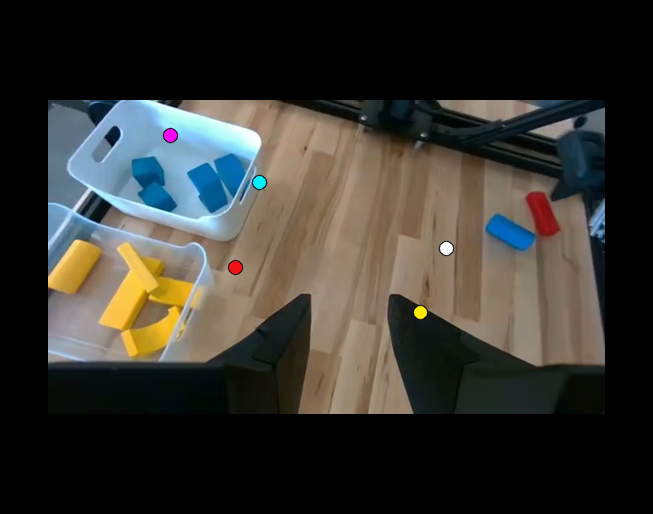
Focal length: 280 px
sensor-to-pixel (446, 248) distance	424 millimeters
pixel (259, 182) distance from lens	416 millimeters
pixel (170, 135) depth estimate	408 millimeters
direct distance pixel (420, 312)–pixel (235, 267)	329 millimeters
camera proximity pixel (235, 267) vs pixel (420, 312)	pixel (420, 312)
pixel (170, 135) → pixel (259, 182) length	146 millimeters
